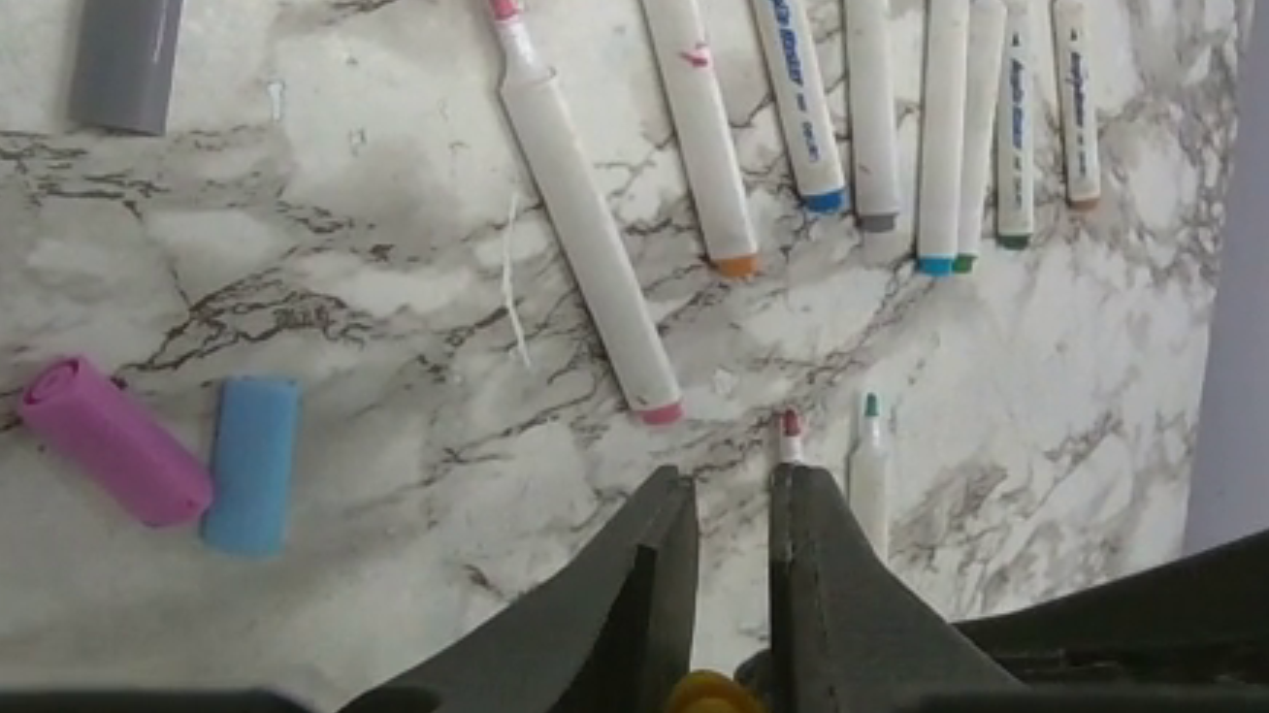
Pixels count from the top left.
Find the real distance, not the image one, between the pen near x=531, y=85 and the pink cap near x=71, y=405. 10.4 cm
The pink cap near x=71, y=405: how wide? 1.2 cm
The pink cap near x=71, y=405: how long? 3.2 cm
